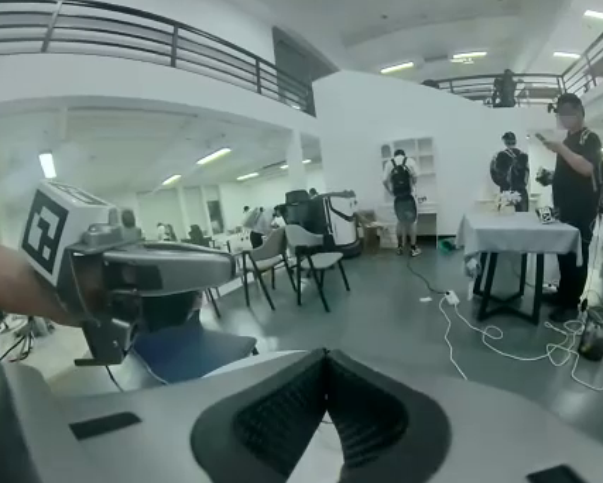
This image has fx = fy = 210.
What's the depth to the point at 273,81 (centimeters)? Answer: Its depth is about 400.1 centimeters.
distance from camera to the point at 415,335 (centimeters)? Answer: Roughly 150.7 centimeters.
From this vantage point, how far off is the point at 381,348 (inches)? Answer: 58.4 inches, roughly.
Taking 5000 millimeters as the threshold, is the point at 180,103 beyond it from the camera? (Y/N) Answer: N
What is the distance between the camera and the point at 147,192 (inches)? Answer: Its depth is about 232.2 inches.
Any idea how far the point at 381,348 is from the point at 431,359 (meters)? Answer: About 0.384 meters.
